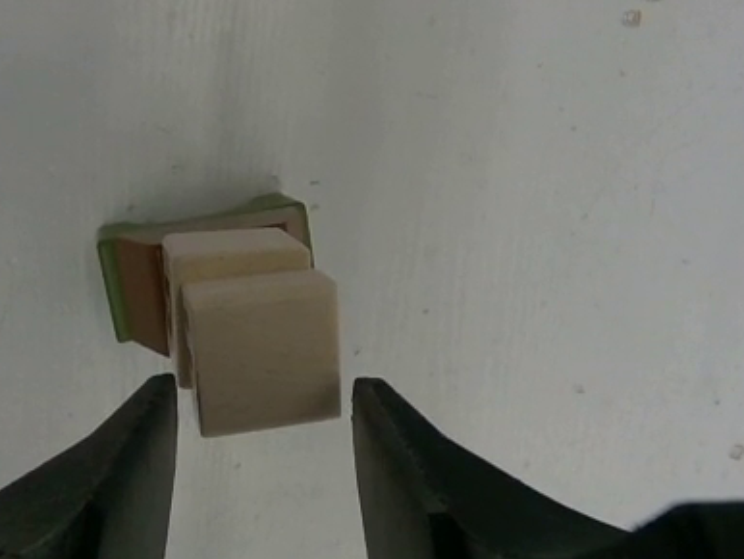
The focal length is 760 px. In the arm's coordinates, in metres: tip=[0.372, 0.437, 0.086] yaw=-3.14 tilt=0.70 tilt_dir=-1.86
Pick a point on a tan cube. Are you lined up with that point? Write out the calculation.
Tan cube: at (266, 351)
Spot straight below the gripper: (272, 372)
Gap right in the image ≈ -0.001 m
Gap up in the image ≈ 0.004 m
Image right, in the arm's axes = (cos(yaw), sin(yaw)) = (cos(-3.14), sin(-3.14)) = (-1.000, -0.002)
Image up, in the arm's axes = (-sin(yaw), cos(yaw)) = (0.002, -1.000)
Move = gap right × image right + gap up × image up = -0.001 × (-1.000, -0.002) + 0.004 × (0.002, -1.000) = (0.001, -0.004) m
Target = tip + move = (0.372, 0.437) + (0.001, -0.004) = (0.373, 0.433) m
Length of the move = √(0.001² + (-0.004)²) = 0.004 m
Lined up (within 0.02 m)? 0.004 < 0.02, so yes
